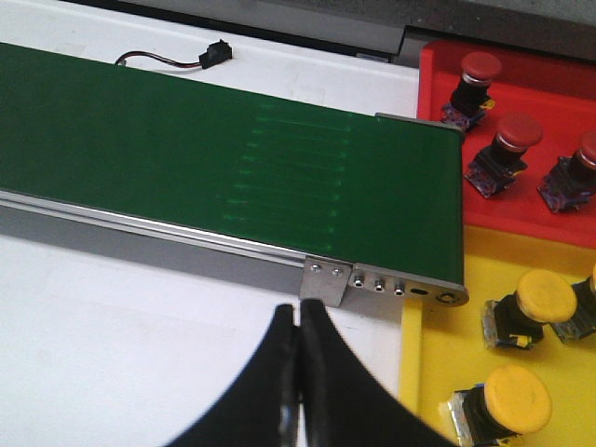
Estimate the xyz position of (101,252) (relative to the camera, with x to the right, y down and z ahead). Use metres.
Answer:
(-0.168, 0.033, 0.386)

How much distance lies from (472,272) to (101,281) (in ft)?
1.015

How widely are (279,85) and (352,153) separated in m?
0.188

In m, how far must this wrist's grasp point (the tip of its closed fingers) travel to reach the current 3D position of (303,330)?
0.021

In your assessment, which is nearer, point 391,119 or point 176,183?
point 176,183

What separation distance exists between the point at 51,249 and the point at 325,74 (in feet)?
1.113

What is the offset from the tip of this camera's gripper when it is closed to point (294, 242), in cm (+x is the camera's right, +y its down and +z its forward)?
(-0.5, -1.2, 20.4)

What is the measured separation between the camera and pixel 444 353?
351 mm

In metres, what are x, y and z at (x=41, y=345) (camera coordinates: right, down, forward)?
(-0.192, 0.097, 0.340)

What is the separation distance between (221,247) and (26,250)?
17.9cm

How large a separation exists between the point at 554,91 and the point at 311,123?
32.4 centimetres

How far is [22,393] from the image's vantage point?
320 mm

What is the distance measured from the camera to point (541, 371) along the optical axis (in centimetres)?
34.7

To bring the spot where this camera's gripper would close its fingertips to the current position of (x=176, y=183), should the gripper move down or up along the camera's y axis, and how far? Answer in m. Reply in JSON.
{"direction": "up", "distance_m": 0.054}

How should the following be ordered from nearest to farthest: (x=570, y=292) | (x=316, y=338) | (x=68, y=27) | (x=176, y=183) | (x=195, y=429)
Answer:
(x=195, y=429), (x=316, y=338), (x=570, y=292), (x=176, y=183), (x=68, y=27)

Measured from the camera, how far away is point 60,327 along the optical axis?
0.349m

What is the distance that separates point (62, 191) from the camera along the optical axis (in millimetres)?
331

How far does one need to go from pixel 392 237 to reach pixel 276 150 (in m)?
0.117

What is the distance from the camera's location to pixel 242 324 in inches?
14.13

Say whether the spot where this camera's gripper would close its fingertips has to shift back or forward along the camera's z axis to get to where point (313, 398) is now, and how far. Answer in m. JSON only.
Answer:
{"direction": "back", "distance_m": 0.038}

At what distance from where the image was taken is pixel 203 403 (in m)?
0.325

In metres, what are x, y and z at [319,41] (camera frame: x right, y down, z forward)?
(0.023, -0.212, 0.562)

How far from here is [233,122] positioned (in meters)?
0.382

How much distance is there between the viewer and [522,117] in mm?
394

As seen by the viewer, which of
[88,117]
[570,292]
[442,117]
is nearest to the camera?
[570,292]

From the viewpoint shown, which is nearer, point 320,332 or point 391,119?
point 320,332

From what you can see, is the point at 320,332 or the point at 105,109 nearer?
the point at 320,332
